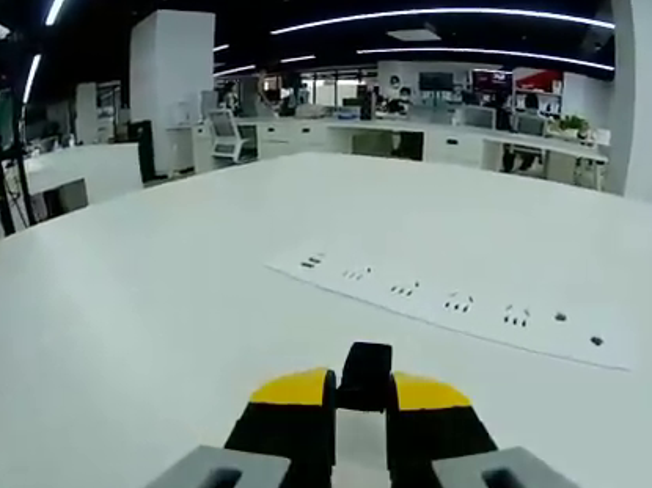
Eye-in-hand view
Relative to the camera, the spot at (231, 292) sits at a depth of 249 mm.
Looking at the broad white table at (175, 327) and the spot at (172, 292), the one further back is the spot at (172, 292).
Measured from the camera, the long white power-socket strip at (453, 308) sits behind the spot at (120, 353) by 38 mm.
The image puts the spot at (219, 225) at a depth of 390 mm.
